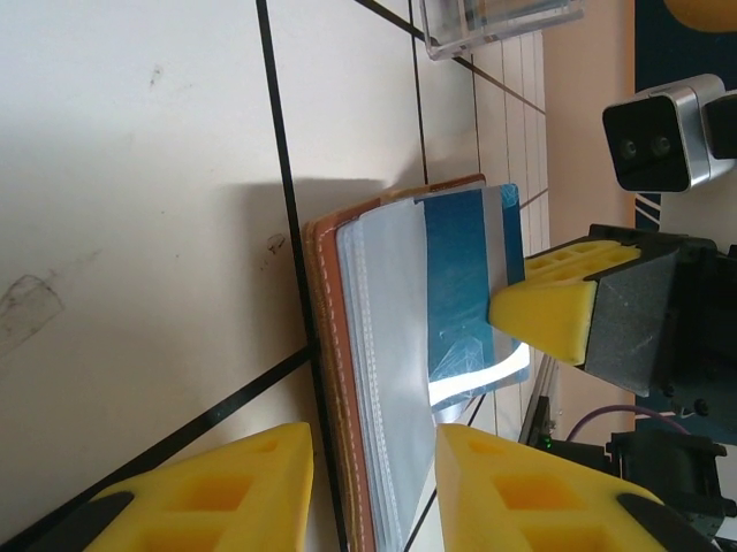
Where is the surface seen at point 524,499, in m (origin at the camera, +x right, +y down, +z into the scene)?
(0.025, 0.036, 0.073)

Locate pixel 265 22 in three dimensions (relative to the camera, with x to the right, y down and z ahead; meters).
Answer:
(-0.023, -0.060, 0.105)

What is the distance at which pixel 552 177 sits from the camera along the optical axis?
66.4 cm

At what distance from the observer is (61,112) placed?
0.065 metres

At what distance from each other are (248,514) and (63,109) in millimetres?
63

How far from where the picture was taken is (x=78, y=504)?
0.067 meters

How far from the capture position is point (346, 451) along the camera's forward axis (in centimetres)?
11.5

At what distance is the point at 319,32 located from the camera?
125 millimetres

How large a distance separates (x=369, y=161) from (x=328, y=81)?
1.21 inches

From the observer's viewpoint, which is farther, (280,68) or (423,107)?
(423,107)

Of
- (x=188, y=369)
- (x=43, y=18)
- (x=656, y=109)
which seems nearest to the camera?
(x=43, y=18)

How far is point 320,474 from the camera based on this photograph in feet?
0.408

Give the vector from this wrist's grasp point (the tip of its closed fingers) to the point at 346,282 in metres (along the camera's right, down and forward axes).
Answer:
(-0.006, -0.033, 0.013)

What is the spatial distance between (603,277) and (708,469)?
32.2 centimetres

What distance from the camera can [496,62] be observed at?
1.101 ft

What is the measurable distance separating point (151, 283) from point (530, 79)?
20.02 inches

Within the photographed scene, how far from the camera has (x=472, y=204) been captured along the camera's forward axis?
6.86 inches

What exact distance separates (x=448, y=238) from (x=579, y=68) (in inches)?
23.09

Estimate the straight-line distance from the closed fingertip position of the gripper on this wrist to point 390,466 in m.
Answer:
0.039

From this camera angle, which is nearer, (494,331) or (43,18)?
(43,18)

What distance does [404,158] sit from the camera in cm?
17.8

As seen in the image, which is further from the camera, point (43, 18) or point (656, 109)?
point (656, 109)

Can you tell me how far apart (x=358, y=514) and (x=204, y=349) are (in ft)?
0.210

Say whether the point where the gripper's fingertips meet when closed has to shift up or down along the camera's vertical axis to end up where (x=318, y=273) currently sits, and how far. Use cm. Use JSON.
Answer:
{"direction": "up", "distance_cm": 3.5}

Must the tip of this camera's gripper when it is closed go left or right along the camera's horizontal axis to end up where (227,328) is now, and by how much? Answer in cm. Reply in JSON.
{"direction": "left", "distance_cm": 3.0}

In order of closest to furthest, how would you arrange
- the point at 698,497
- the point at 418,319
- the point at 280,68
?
the point at 280,68
the point at 418,319
the point at 698,497

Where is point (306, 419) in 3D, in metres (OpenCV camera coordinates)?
(-0.016, 0.037, 0.119)
